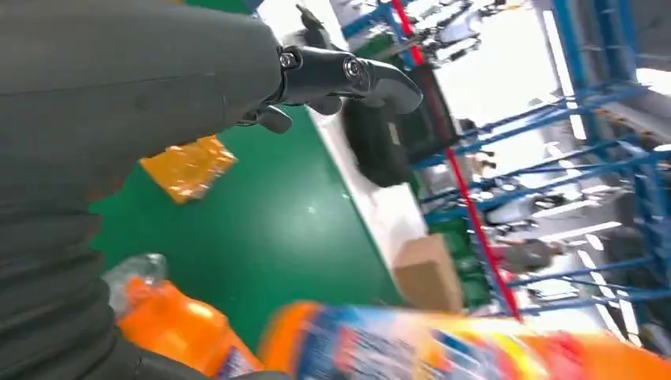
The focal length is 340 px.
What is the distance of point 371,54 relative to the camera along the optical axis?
7.313ft

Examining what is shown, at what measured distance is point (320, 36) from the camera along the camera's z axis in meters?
0.796

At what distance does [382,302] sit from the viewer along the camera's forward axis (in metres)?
0.760

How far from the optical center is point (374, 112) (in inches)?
34.62

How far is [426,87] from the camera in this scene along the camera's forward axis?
5.077ft
